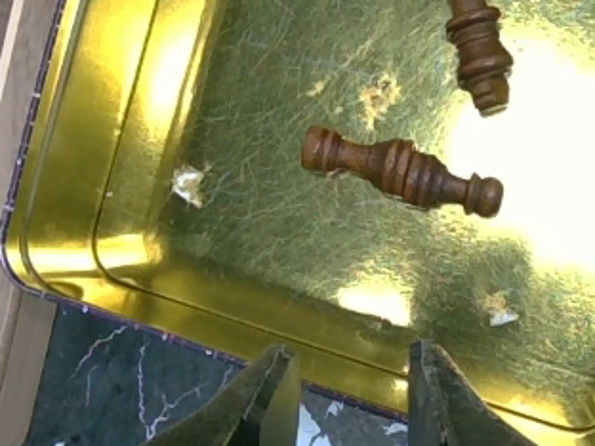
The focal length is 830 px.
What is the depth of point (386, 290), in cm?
24.9
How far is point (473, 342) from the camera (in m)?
0.247
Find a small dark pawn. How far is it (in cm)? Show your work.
Location: (403, 170)
Opposite edges: (305, 137), (500, 204)
Apparent span = sqrt((500 - 305)^2 + (204 - 137)^2) = 206 px
Physical span: about 5.8 cm
Depth = focal length * physical span / apparent span = 830 * 5.8 / 206 = 23.4 cm
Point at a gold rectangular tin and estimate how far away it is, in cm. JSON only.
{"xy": [250, 27], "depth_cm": 25.0}
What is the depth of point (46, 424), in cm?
27.0
